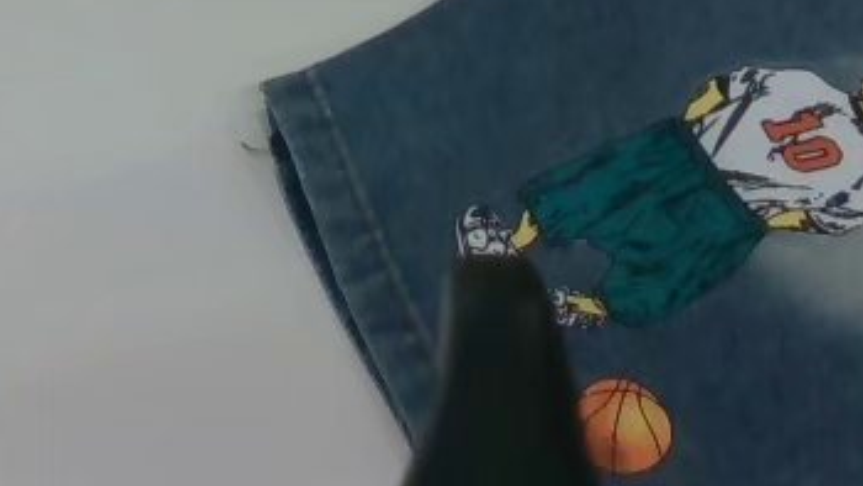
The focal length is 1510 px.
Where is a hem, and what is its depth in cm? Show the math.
Pixel: (329, 203)
Edges: (318, 271), (386, 241)
Size in the image = sqrt((386 - 318)^2 + (271 - 241)^2) = 74 px
Actual size ≈ 2.4 cm
Distance from the camera = focal length * actual size / size in the image = 1510 * 2.4 / 74 = 49.0 cm
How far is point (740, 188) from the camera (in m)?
0.482
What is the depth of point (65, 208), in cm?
49.4
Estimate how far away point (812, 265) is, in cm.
46.7
